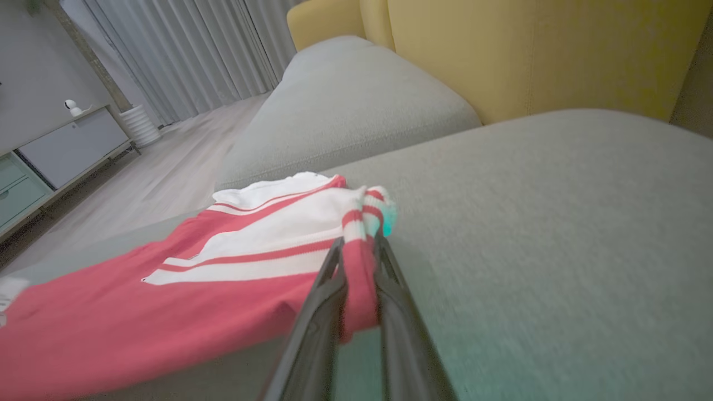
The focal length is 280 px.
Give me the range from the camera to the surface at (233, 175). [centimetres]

In this image, the depth of the surface at (233, 175) is roughly 53.8cm.

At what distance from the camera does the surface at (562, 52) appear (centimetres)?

The camera sees the surface at (562, 52) at a depth of 38.8cm.

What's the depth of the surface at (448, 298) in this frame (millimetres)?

The estimated depth of the surface at (448, 298) from the camera is 162mm.

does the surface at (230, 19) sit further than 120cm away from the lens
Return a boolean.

true

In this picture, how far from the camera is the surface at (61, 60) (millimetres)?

Relative to the camera, the surface at (61, 60) sits at a depth of 2207mm.

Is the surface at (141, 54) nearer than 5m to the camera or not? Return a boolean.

true

